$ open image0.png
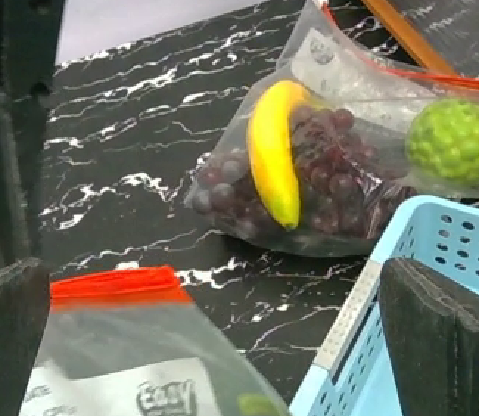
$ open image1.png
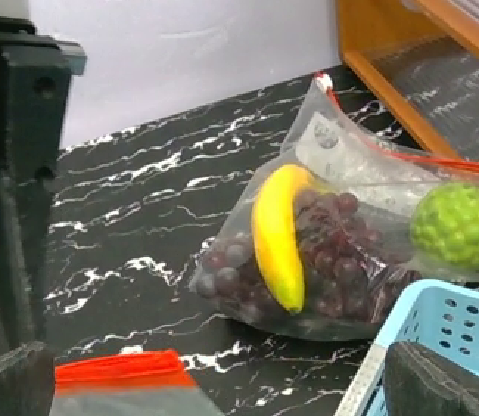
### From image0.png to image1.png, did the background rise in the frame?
no

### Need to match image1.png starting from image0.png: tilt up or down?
up

